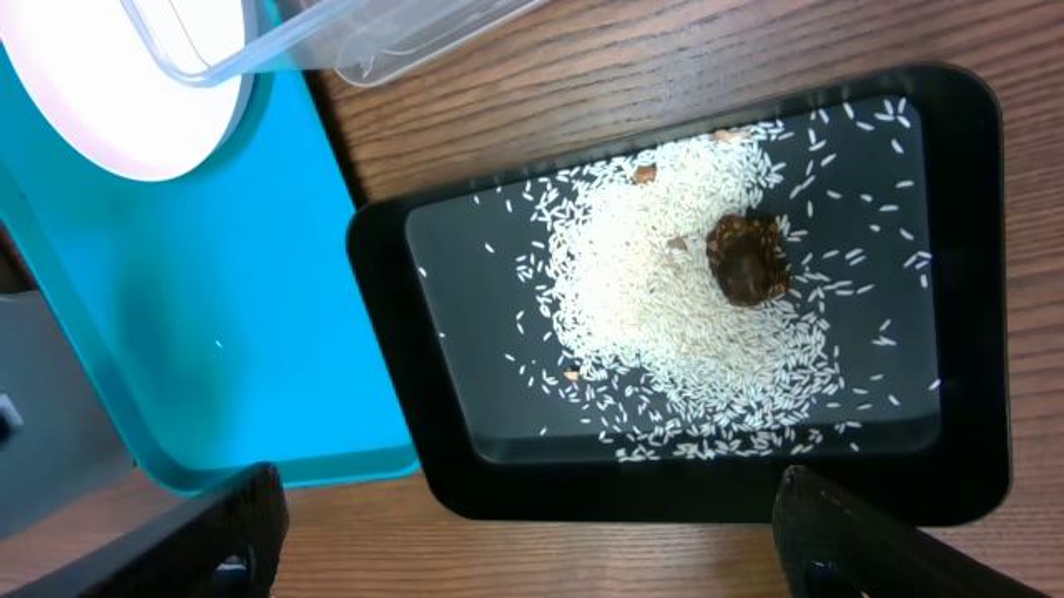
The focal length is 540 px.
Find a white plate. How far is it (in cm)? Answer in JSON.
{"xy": [142, 123], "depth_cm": 33.6}
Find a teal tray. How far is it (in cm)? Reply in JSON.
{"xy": [190, 266], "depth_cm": 37.1}
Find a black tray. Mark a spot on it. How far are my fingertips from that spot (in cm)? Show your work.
Where the fingertips would meet: pixel (526, 494), depth ≈ 9.5 cm
Black tray: pixel (928, 467), depth ≈ 24.6 cm
Ahead = object depth - fingertip depth = 24.6 - 9.5 = 15.1 cm
Right of the fingertips ≈ 18.5 cm
Down from the fingertips ≈ 4.4 cm
Total distance = √(ahead² + right² + down²) = √(15.1² + 18.5² + 4.4²) = 24.3 cm
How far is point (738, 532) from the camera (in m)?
0.30
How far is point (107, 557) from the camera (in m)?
0.06
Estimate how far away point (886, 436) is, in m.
0.26
